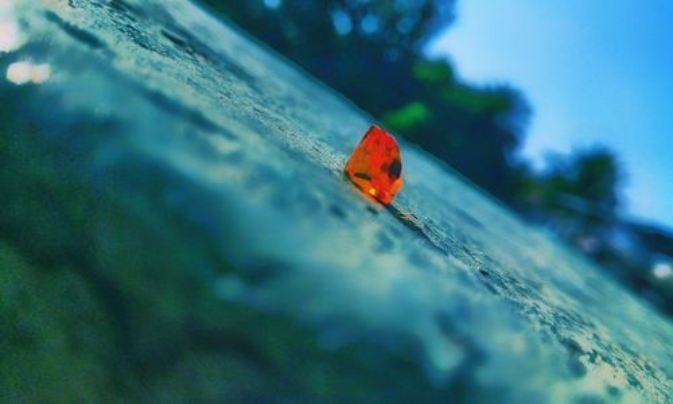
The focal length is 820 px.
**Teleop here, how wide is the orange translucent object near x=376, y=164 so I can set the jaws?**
My estimate is 0.8 centimeters.

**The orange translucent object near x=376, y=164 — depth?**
The camera is 11.6 centimeters from the orange translucent object near x=376, y=164.

